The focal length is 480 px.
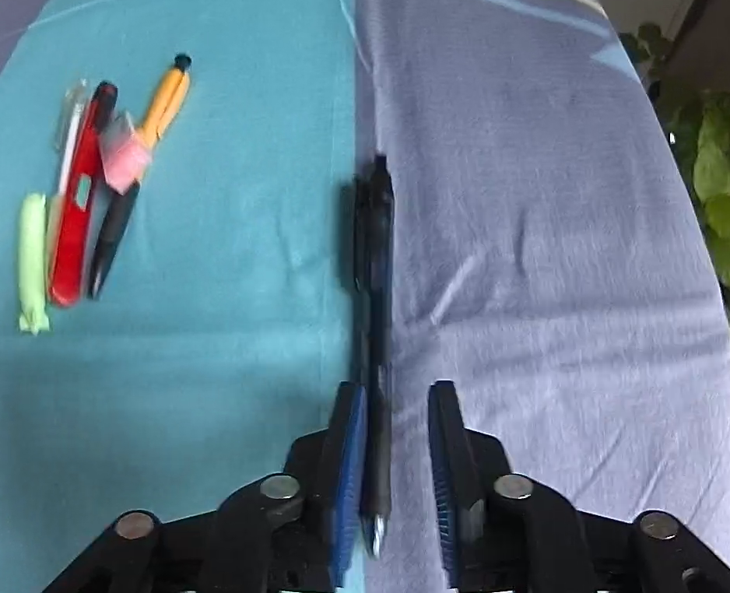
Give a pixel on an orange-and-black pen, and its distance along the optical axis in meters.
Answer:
(166, 102), 0.201 meters

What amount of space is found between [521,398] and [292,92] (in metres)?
0.16

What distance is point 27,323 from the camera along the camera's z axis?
0.16m

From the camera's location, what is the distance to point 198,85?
21.2 cm

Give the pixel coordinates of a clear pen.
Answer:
(73, 121)

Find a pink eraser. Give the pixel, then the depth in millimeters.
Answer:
(128, 156), 169 millimeters

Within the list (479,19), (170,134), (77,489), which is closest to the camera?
(77,489)

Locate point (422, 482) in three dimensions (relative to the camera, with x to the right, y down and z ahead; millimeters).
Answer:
(17, 58, 140)

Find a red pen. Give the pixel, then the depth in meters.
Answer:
(81,215), 0.177 meters

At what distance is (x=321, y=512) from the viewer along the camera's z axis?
0.254ft

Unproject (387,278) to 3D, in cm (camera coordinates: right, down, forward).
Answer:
(0.8, -0.6, 16.4)

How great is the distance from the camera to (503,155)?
188 mm

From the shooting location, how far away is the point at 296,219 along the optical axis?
17.9 cm

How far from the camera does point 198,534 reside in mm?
75

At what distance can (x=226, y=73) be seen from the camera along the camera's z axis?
214 mm

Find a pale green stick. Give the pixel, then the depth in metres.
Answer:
(34, 261), 0.165 metres

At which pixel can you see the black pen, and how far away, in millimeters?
(373, 300), 161 millimeters

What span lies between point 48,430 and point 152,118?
143 millimetres

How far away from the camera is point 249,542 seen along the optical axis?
0.218 ft

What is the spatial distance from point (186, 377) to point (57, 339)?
0.06 m

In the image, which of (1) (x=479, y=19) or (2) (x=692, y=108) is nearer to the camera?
(1) (x=479, y=19)

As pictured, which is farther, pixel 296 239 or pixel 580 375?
pixel 296 239

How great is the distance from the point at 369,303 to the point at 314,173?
0.06 metres
